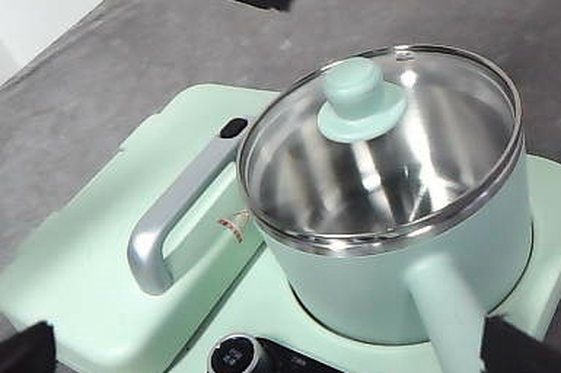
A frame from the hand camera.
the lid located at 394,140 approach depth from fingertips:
22.6 centimetres
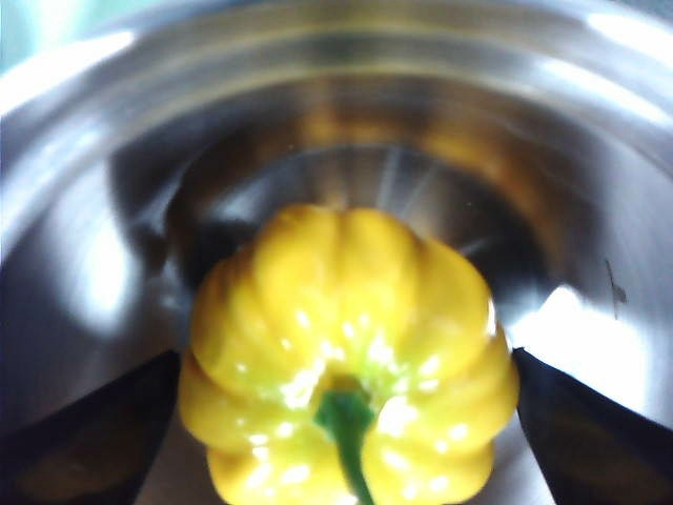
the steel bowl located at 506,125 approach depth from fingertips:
3.7 centimetres
